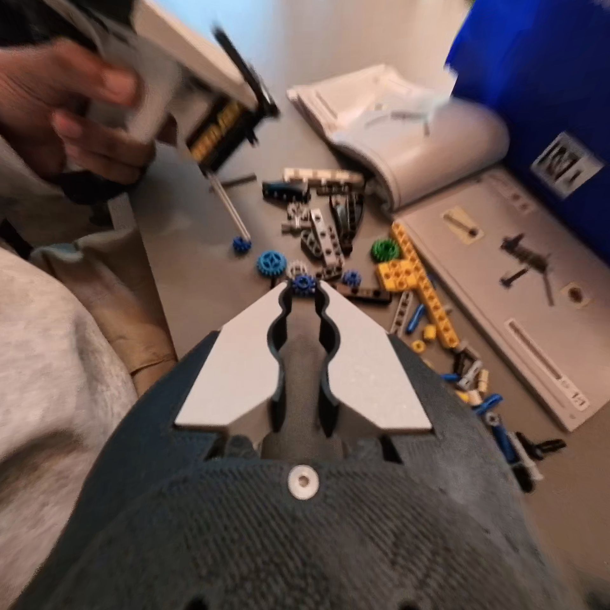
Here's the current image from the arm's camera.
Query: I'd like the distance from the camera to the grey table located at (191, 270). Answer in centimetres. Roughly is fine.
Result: 19cm
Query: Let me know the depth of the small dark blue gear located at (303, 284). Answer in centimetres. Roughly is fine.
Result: 18cm
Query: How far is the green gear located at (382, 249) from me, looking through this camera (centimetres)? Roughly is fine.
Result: 20cm
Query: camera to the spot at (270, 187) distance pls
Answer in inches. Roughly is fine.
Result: 8in
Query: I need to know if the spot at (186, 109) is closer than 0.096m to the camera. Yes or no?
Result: no
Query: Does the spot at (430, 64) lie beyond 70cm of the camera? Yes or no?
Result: no
